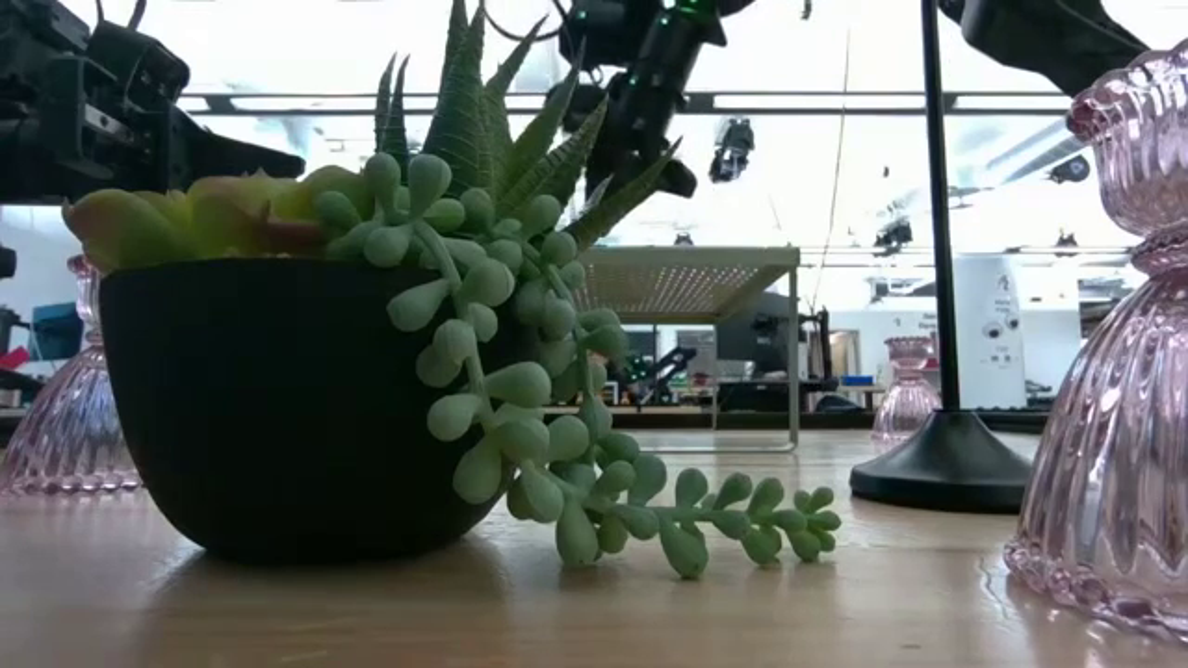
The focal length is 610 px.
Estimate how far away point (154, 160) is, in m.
0.36
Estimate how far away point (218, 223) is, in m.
0.45
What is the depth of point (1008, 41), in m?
0.46
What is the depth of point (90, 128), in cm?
33.0
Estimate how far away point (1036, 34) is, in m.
0.43
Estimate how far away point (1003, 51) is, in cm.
47.1
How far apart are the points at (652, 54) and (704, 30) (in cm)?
5.3
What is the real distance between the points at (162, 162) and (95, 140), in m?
0.03
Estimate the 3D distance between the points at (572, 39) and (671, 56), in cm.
10.7
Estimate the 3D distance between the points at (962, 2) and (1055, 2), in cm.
9.9
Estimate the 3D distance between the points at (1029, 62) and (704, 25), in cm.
25.4
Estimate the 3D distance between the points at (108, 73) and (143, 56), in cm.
6.5
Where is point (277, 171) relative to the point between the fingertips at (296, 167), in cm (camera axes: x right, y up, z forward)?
-0.8, -0.5, -0.9
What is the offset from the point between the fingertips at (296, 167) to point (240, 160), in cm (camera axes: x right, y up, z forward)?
-2.8, 0.0, -1.6
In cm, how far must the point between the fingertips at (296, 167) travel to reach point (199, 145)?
5.6
